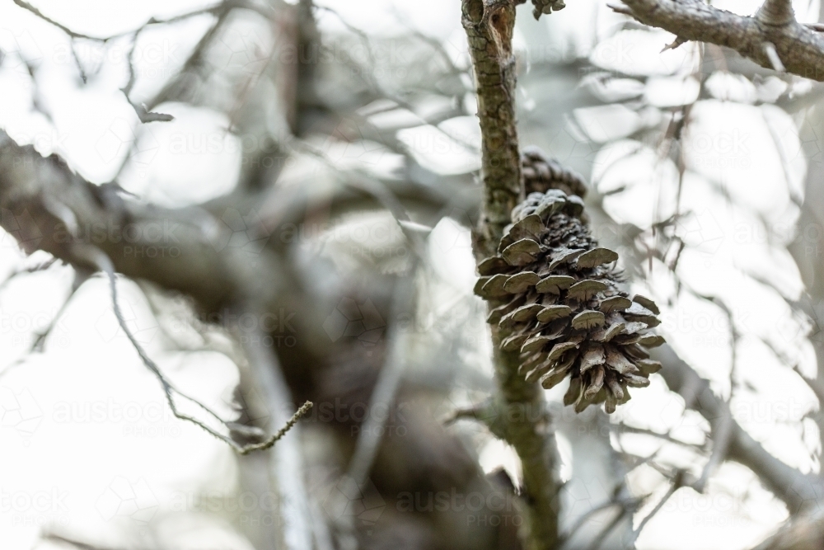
### Before I do anything, I need to know how wide the small pine cone at (567,304) is.
Options: 5.1 centimetres | 1.8 centimetres | 3.6 centimetres | 2.5 centimetres
5.1 centimetres

### What's the camera's distance to the small pine cone at (567,304)?
Options: 12.2 centimetres | 31.4 centimetres | 19.6 centimetres
31.4 centimetres

### Report the longest visible dimension of the small pine cone at (567,304).
Options: 8.5 centimetres | 16.7 centimetres
8.5 centimetres

